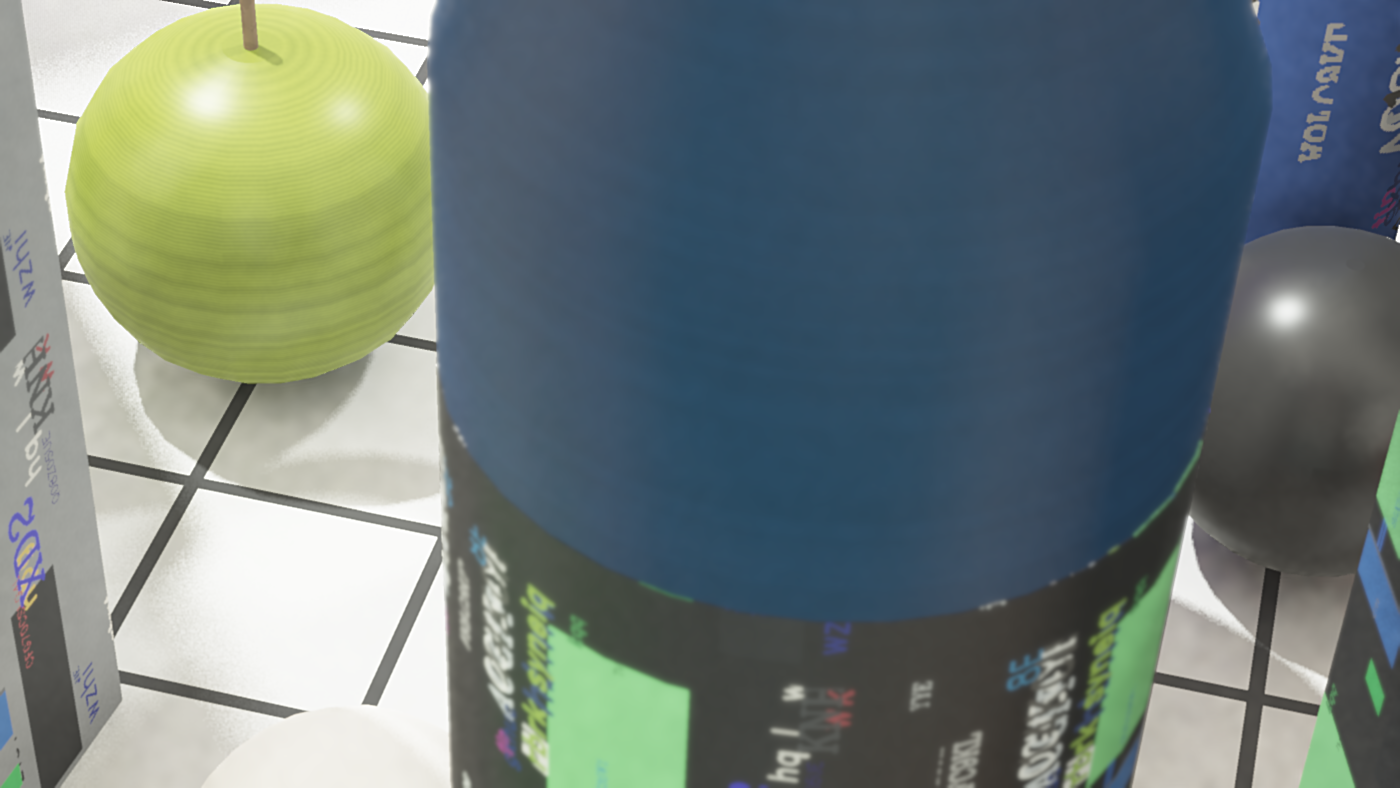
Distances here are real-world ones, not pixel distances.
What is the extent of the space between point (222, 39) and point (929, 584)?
253 millimetres

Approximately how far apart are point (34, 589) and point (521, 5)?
193 mm

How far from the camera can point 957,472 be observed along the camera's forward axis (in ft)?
0.796

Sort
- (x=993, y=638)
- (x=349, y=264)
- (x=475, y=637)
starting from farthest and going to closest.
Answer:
(x=349, y=264), (x=475, y=637), (x=993, y=638)

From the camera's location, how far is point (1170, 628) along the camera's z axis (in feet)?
1.518

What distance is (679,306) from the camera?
233 millimetres

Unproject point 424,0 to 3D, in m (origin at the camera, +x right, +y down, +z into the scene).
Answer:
(-0.057, -0.081, 0.590)

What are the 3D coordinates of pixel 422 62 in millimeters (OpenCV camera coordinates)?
(-56, -67, 573)

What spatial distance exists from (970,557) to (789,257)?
3.7 cm

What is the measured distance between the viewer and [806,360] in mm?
233

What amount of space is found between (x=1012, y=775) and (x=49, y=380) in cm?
17.1

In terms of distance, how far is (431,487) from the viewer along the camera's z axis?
18.94 inches

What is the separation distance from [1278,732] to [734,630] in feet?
0.698

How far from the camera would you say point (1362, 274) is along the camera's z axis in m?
0.442

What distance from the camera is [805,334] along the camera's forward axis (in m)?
0.231

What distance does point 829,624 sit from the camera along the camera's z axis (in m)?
0.253

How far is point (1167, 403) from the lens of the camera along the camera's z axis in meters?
0.254

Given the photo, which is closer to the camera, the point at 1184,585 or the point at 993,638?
the point at 993,638

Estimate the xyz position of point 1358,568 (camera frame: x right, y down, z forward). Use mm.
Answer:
(80, 21, 345)

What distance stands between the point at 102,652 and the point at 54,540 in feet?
0.103

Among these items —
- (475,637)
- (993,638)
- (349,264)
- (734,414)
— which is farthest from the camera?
(349,264)

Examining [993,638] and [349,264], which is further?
[349,264]
